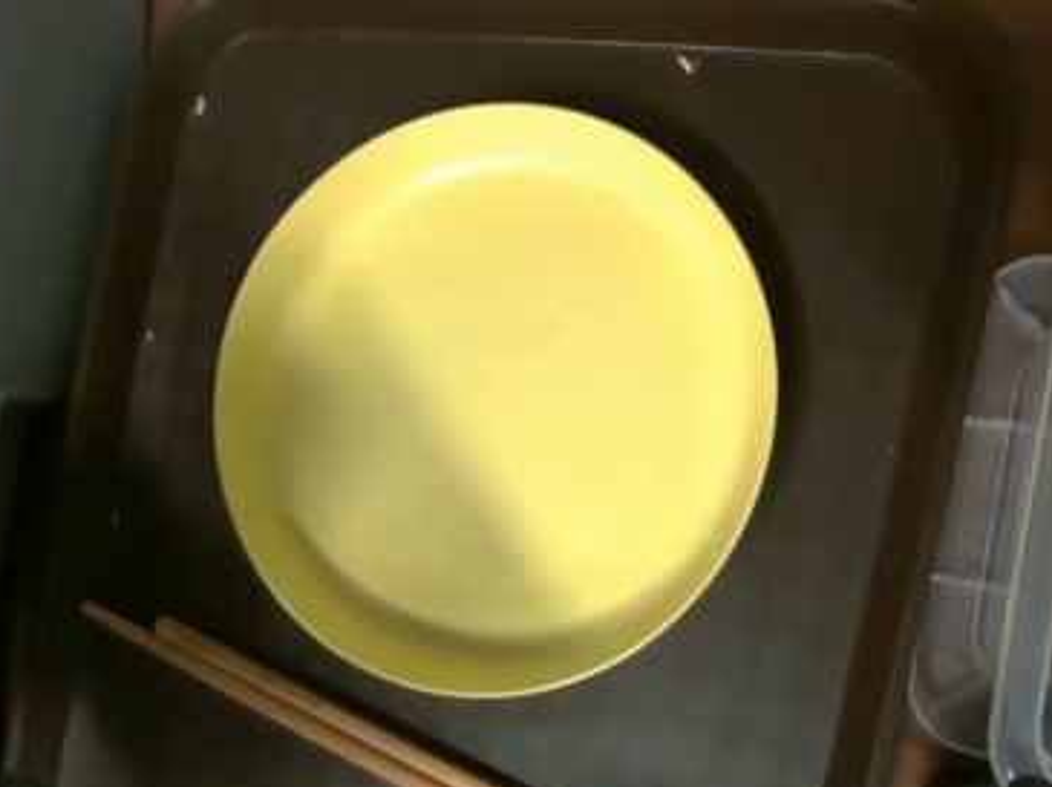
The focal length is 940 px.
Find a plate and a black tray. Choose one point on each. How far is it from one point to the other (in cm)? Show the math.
Plate: at (497, 407), depth ≈ 30.9 cm
Black tray: at (828, 110), depth ≈ 28.3 cm
Offset in the image plane ≈ 13.4 cm
Depth offset = 30.9 − 28.3 = 2.6 cm
Straight-line distance = √(offset in the image plane² + depth offset²) = √(13.4² + 2.6²) = 13.6 cm
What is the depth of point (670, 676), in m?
0.29
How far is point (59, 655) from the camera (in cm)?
36.3
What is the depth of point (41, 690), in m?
0.36
